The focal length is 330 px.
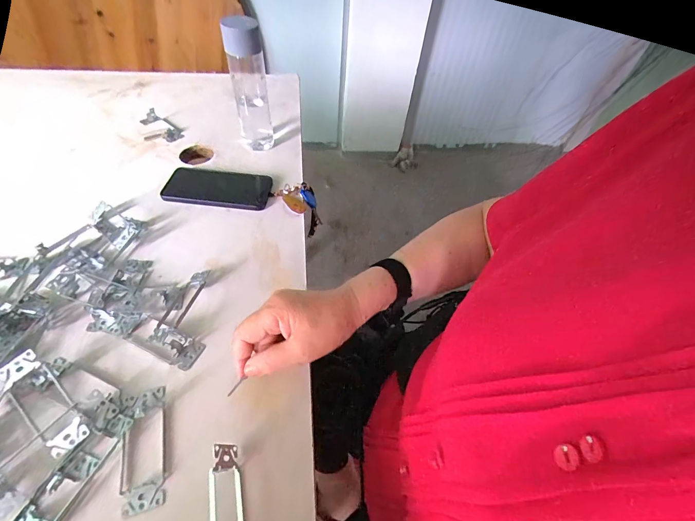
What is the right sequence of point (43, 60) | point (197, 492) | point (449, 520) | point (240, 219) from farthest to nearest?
point (43, 60) > point (240, 219) > point (197, 492) > point (449, 520)

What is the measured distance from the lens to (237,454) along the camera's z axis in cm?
31.2

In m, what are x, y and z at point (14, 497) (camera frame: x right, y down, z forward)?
(-0.283, 0.202, 0.278)

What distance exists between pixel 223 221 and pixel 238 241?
0.176 feet

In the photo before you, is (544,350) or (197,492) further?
(197,492)

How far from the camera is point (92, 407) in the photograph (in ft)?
1.049

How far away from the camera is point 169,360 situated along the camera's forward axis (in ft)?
1.198

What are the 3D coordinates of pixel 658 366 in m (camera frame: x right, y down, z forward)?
(0.146, 0.050, 0.154)

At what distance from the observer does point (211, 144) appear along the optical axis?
0.612 metres

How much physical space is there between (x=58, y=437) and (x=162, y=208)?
0.321m

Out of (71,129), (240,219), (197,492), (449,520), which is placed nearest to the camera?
(449,520)

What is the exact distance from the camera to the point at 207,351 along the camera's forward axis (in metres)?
0.376

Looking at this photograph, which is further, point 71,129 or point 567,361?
point 71,129

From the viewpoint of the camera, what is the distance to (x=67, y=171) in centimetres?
56.9

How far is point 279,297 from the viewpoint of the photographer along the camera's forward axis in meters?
0.317

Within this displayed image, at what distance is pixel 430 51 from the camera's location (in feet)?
3.338

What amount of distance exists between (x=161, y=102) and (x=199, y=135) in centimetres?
16.1

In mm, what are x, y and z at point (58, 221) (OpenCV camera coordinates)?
(-446, -60, 504)

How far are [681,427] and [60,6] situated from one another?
1.700 meters

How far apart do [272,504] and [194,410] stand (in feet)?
0.384

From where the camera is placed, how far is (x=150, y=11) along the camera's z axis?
3.966 feet

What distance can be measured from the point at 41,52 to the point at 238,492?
5.015ft

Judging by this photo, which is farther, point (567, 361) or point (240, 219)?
point (240, 219)
